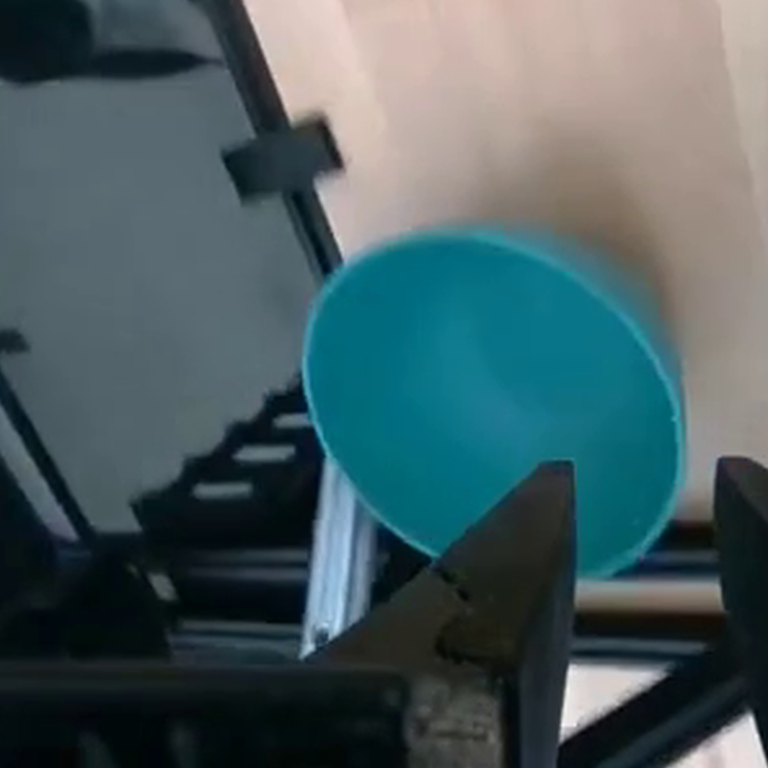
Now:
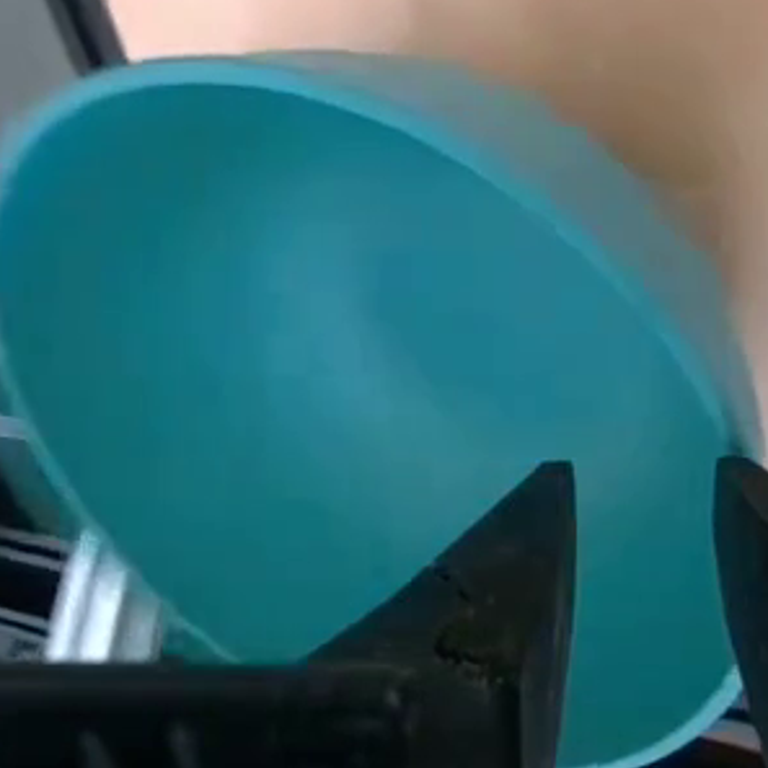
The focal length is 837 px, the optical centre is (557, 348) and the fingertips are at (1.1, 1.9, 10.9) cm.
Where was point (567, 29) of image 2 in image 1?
[562, 182]
